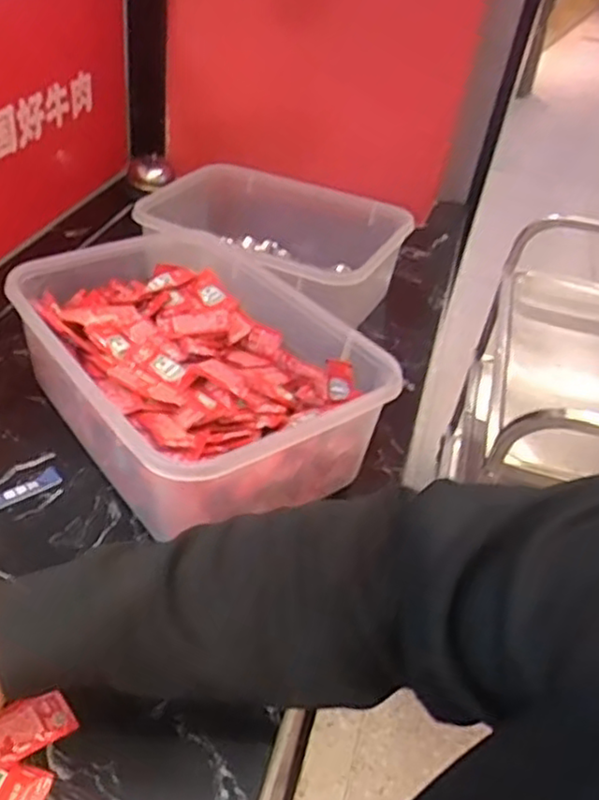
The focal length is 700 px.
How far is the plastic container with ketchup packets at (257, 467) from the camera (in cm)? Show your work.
Edges: (72, 432), (386, 351)
Actual span ≈ 31.9 cm
Apparent span = √((386 - 72)² + (432 - 351)²) = 324 px
Depth = focal length · actual span / apparent span = 700 · 31.9 / 324 = 68.9 cm
